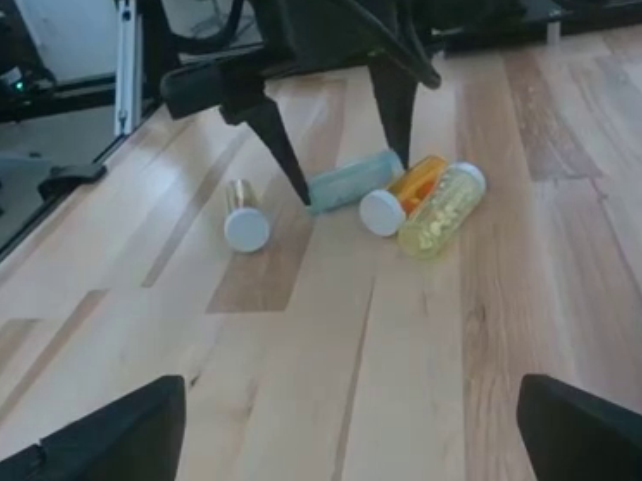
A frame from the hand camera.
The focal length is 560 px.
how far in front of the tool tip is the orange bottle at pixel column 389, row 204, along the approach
Approximately 21.3 cm.
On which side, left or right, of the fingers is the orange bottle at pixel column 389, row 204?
Right.
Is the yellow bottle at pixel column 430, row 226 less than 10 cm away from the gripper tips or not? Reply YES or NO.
NO.
